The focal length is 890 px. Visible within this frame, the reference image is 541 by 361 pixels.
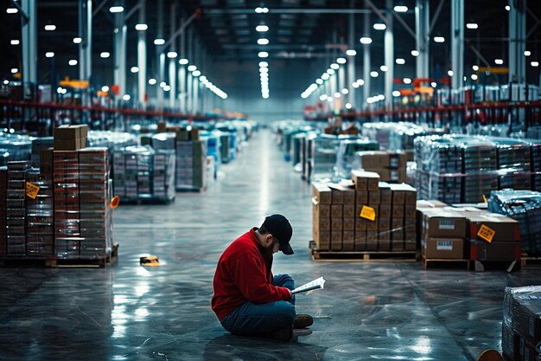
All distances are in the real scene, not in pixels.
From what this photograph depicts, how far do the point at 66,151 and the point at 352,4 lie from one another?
3469 centimetres

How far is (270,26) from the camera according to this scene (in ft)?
196

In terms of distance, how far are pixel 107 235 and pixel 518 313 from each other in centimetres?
654

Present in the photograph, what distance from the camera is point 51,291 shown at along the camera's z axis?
387 inches

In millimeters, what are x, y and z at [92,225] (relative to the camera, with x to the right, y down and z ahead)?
(-2267, 571, 11281)

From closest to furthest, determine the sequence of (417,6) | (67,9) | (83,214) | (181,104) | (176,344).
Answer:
(176,344)
(83,214)
(417,6)
(67,9)
(181,104)

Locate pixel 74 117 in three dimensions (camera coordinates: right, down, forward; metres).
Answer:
(-6.55, -2.11, 29.72)

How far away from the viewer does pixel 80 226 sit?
11273 mm

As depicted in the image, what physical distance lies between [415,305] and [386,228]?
2.79 m

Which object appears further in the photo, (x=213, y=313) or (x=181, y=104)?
(x=181, y=104)

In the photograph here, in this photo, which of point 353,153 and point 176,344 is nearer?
point 176,344

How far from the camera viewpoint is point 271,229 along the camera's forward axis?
7.05 metres

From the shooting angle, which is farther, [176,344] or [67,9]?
[67,9]

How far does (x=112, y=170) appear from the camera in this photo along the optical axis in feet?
64.5

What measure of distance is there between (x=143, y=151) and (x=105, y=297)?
1015cm

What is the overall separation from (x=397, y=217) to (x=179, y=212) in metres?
7.31

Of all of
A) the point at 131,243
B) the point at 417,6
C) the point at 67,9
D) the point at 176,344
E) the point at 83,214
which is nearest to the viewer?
the point at 176,344

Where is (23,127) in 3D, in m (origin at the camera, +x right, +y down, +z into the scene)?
(-6.21, -1.33, 22.36)

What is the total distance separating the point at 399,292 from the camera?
32.0ft

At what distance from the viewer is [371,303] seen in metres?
9.17

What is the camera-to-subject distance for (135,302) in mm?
9195

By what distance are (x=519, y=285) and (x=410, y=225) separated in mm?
2036

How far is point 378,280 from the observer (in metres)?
10.4
